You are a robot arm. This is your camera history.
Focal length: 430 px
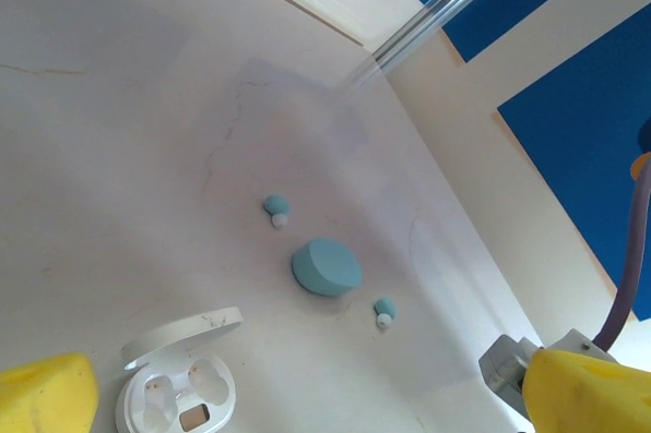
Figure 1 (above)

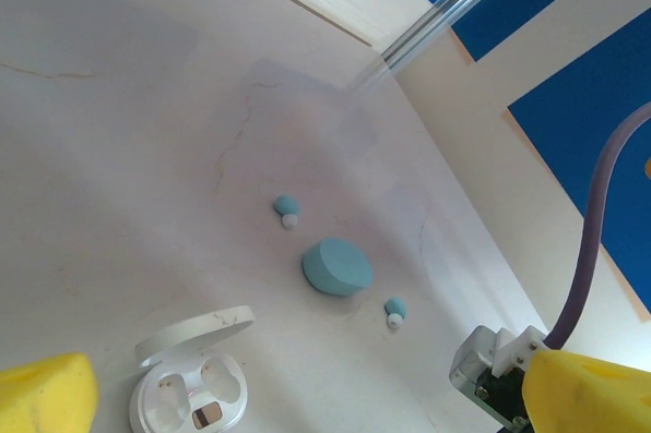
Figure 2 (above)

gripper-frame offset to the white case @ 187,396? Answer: Shift 5.5 centimeters left, 8.9 centimeters down and 7.1 centimeters forward.
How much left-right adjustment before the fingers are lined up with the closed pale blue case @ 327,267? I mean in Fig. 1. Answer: Probably 1.6 centimeters right.
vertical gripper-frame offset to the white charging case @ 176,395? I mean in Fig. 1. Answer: Target offset 8.8 centimeters down.
